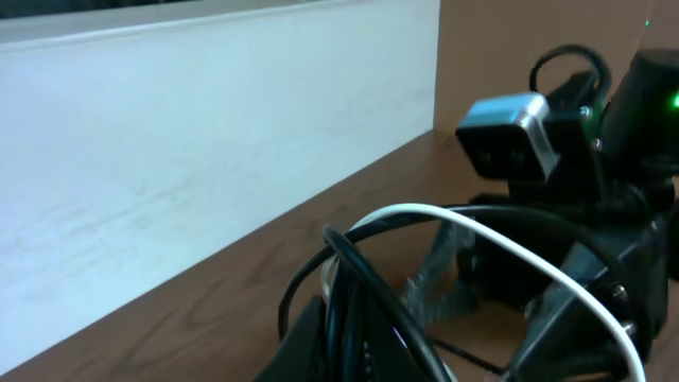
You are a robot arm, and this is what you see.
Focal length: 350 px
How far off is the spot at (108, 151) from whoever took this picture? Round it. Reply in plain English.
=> From the lens, the spot at (108, 151) is about 0.43m away.
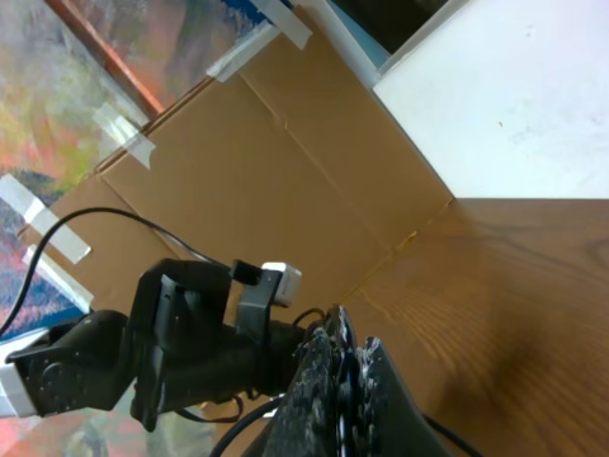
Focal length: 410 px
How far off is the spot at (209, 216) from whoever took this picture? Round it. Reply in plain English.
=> From the lens, the spot at (209, 216) is about 0.96m away.
